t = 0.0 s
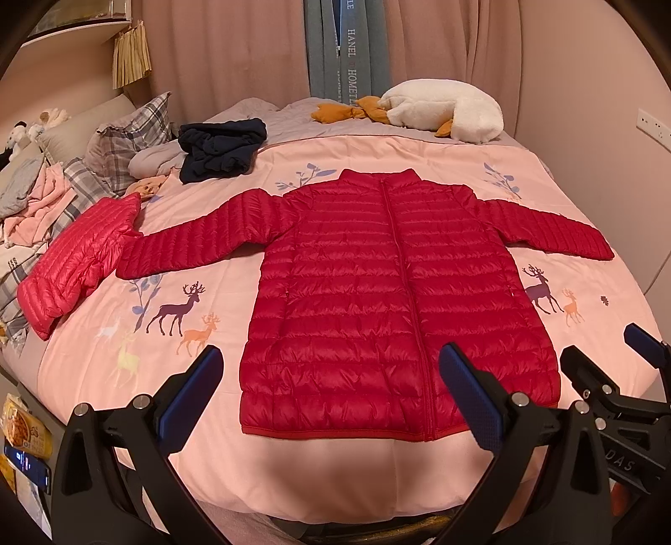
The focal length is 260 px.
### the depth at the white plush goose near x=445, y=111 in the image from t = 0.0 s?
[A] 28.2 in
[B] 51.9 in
[A] 28.2 in

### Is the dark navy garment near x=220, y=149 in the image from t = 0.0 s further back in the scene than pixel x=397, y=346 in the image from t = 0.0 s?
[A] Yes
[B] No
[A] Yes

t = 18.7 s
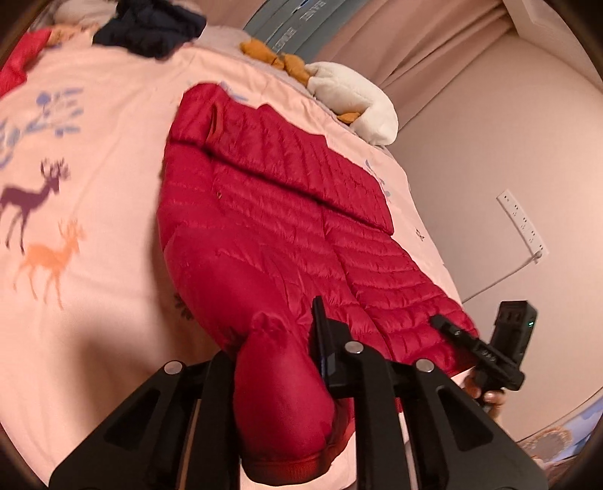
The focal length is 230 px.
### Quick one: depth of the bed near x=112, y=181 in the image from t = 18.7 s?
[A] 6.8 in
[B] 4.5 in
[A] 6.8 in

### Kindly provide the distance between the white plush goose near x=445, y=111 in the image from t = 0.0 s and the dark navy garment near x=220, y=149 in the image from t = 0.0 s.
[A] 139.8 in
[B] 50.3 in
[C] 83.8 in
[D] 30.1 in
[D] 30.1 in

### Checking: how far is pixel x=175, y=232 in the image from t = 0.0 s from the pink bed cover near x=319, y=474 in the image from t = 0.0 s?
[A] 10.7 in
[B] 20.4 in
[B] 20.4 in

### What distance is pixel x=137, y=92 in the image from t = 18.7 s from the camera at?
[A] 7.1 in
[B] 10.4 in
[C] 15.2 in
[B] 10.4 in

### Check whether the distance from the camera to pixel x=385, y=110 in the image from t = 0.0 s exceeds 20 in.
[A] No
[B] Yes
[B] Yes

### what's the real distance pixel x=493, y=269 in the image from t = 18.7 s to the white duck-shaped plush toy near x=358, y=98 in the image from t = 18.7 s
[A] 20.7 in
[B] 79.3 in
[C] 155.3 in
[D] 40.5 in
[D] 40.5 in

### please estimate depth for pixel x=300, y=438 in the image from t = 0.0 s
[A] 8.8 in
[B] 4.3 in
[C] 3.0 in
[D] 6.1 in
[A] 8.8 in

